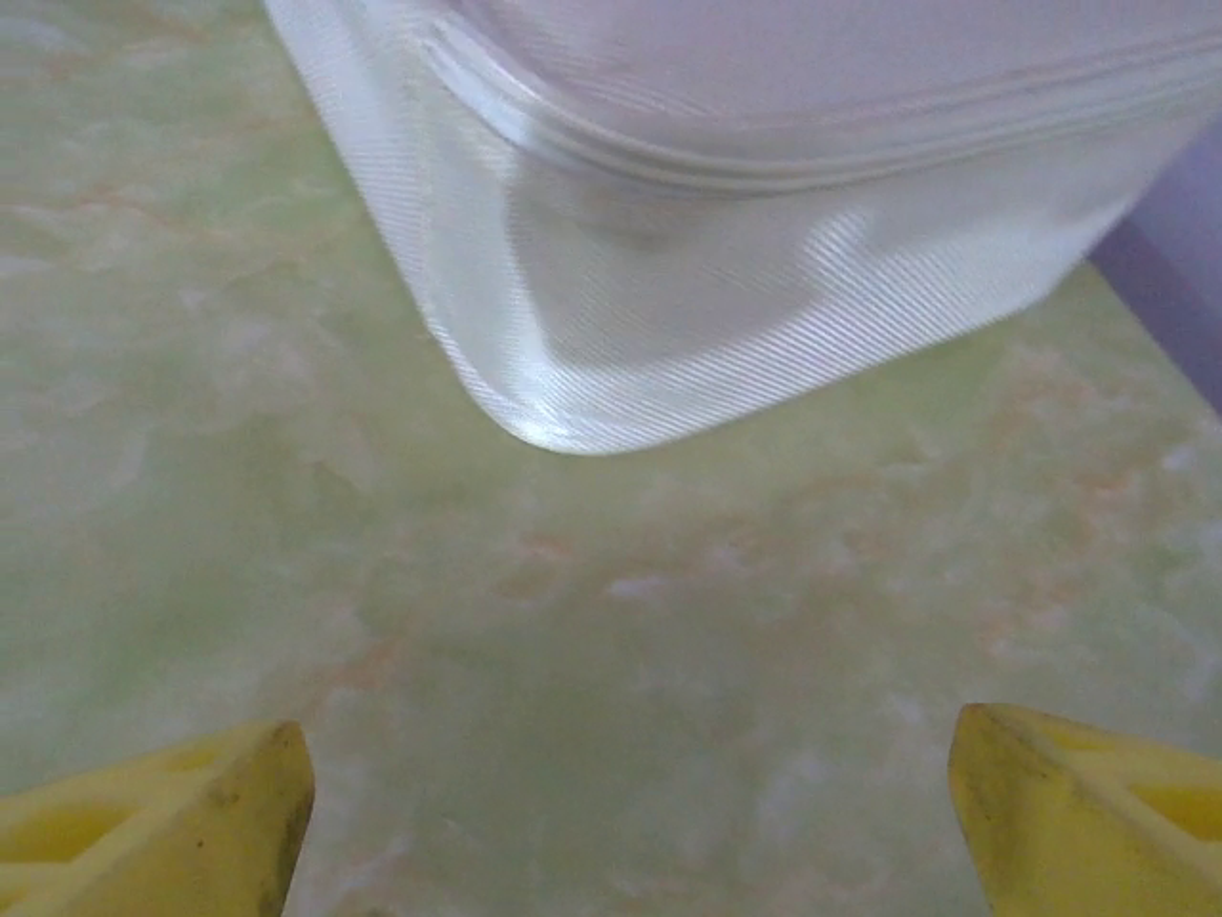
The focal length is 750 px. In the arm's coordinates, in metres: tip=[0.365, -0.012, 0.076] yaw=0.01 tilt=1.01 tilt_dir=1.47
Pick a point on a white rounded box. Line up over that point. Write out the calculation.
White rounded box: pixel (764, 172)
Spot straight below the gripper: (575, 818)
Gap right in the picture ≈ 0.021 m
Gap up in the picture ≈ 0.087 m
Picture right, in the arm's axes = (cos(yaw), sin(yaw)) = (cos(0.01), sin(0.01)) = (1.000, 0.010)
Picture up, in the arm's axes = (-sin(yaw), cos(yaw)) = (-0.010, 1.000)
Move = gap right * picture right + gap up * picture up = 0.021 * (1.000, 0.010) + 0.087 * (-0.010, 1.000) = (0.020, 0.087) m
Target = tip + move = (0.365, -0.012) + (0.020, 0.087) = (0.385, 0.075) m
Length of the move = sqrt(0.020^2 + 0.087^2) = 0.089 m
Already lined up (within 0.02 m)? 0.089 >= 0.02, so no
